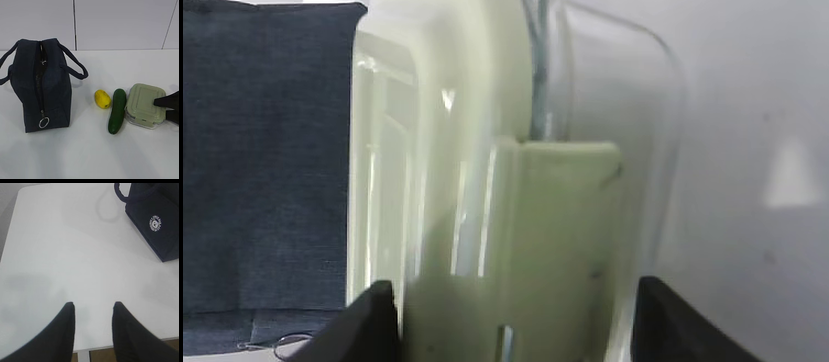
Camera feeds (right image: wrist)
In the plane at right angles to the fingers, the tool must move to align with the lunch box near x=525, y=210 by 0 cm to the right and 4 cm up.
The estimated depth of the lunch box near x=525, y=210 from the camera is 8 cm.
